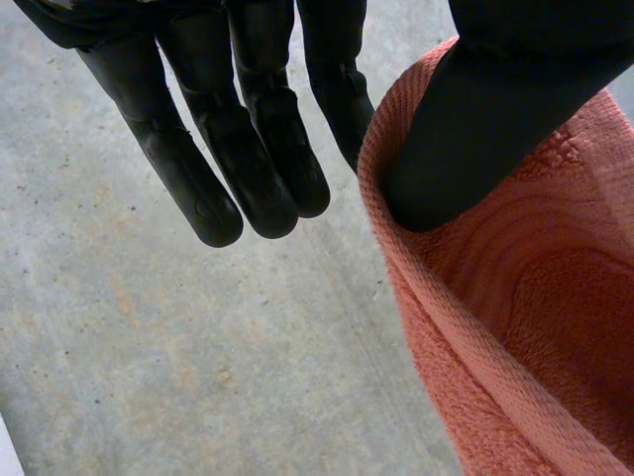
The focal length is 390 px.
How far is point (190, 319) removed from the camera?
670 mm

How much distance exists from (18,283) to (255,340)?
400mm

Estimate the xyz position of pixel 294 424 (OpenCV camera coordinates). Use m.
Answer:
(-0.040, 0.317, 0.668)

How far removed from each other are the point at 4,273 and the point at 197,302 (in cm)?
31.4

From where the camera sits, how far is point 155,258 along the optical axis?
67.8 centimetres

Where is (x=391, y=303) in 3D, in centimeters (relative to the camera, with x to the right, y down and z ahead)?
(14.0, 11.8, 73.6)

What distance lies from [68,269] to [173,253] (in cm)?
17.2

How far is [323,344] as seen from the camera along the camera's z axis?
701 millimetres

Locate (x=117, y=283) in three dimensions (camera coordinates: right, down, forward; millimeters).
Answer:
(-342, 71, 660)

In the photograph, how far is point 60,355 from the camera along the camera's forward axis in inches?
24.66

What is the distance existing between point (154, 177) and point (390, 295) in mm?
489

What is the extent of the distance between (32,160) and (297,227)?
479 mm

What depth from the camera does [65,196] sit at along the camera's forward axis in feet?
2.201

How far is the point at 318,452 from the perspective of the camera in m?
0.667

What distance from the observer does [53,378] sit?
619mm

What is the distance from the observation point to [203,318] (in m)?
0.674

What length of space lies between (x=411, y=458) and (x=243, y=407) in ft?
1.037

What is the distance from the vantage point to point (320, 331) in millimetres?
705
